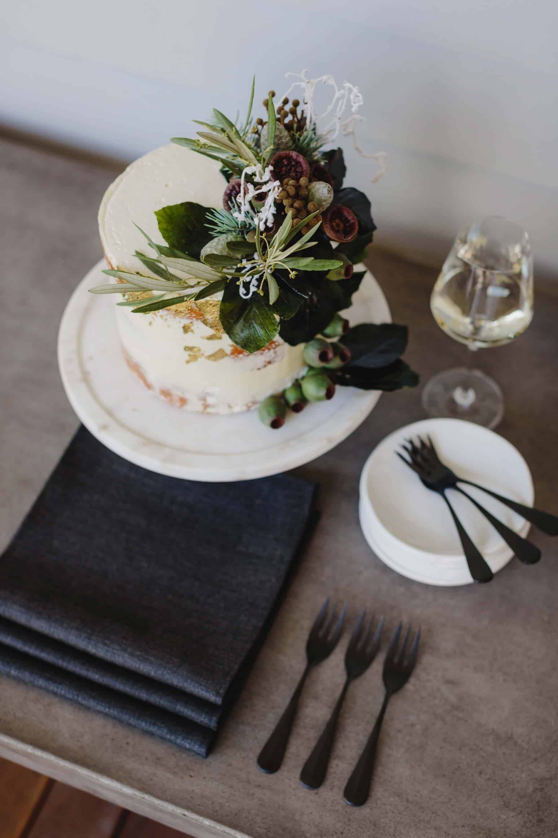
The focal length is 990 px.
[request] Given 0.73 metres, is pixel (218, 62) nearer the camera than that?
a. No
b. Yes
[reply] a
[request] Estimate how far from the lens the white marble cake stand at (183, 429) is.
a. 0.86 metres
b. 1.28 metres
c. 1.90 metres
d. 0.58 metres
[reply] a
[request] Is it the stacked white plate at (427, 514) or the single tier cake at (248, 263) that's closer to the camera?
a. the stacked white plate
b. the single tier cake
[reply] b
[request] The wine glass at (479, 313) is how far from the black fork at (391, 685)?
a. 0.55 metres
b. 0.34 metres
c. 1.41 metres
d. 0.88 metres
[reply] b
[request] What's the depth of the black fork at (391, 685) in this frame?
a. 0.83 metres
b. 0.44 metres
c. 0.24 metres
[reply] a
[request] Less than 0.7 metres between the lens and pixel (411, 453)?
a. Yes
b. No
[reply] b
